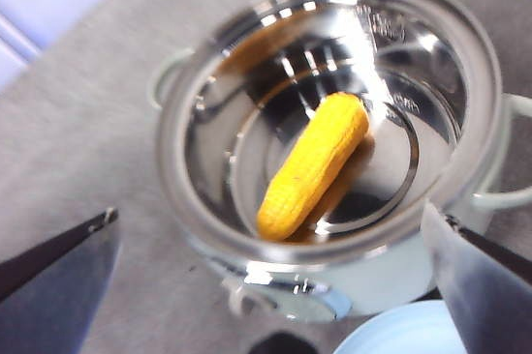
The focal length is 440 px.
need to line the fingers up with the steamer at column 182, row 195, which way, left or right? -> left
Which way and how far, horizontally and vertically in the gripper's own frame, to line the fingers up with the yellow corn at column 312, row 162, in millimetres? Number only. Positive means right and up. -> (28, -63)
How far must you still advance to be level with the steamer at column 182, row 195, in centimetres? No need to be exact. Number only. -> 15
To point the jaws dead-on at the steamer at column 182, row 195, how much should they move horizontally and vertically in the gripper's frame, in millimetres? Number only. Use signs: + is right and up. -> (-63, -73)
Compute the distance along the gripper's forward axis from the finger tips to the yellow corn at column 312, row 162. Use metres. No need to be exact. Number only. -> 0.18
